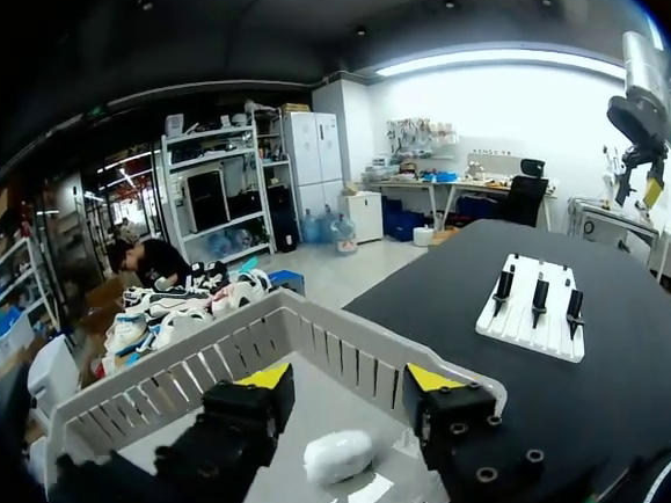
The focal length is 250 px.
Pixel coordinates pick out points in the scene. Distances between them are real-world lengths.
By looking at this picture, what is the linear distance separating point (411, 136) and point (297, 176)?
1.81 m

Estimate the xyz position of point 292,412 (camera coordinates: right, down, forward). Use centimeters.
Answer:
(-4.4, 15.0, 19.3)

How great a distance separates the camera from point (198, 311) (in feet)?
2.35

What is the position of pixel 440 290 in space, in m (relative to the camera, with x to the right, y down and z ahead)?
(0.172, 0.062, 0.371)

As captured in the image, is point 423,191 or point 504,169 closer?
point 504,169

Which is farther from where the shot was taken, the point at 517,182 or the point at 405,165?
the point at 405,165

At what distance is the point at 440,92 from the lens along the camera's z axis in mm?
2737

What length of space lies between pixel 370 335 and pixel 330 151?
3661 mm

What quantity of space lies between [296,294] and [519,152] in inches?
129.29

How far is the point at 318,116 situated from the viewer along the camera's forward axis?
10.575 ft

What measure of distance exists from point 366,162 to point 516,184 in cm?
258.9

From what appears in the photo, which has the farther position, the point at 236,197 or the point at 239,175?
the point at 239,175

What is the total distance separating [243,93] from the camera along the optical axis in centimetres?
326.8

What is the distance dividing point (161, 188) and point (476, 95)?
4339mm

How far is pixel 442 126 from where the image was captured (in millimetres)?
2886

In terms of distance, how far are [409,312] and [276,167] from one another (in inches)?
131.97

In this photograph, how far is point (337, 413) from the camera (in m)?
0.19

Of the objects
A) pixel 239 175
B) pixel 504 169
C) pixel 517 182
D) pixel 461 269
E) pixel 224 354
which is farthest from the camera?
pixel 239 175

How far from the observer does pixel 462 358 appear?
0.733 feet

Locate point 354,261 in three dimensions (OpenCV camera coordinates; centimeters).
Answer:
(19.8, 10.5, 261.6)

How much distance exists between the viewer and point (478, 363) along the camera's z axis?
21.1 centimetres

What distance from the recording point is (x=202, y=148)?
8.218ft

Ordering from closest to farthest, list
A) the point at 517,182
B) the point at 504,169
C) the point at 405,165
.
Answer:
the point at 517,182 < the point at 504,169 < the point at 405,165
